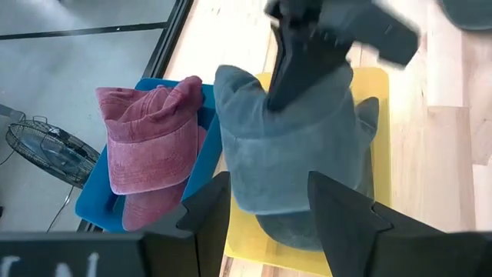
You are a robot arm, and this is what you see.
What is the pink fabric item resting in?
The pink fabric item is resting in a blue tray.
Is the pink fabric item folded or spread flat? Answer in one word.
Folded
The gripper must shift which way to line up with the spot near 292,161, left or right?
right
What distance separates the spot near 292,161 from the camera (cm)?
25.6
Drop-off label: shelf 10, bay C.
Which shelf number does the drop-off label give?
The drop-off label gives shelf 10.
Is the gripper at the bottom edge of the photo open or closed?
It is open.
